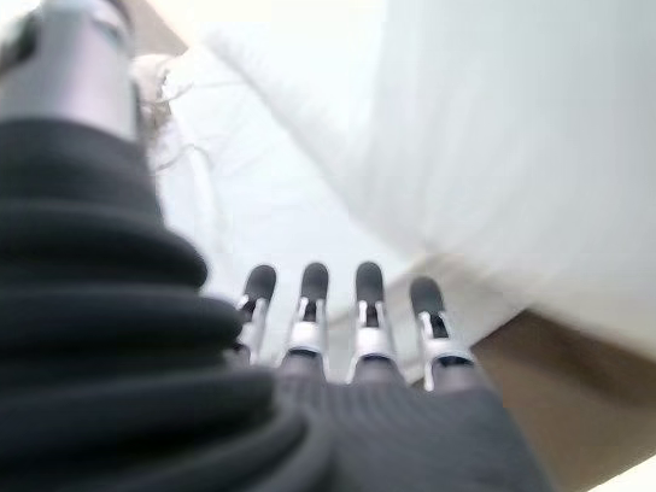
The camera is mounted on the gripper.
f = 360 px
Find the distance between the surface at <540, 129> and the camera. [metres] 0.318
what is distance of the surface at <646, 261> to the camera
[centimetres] 28.3
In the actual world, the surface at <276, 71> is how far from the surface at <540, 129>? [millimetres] 547
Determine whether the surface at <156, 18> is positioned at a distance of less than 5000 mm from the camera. Yes
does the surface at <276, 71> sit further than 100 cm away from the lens No
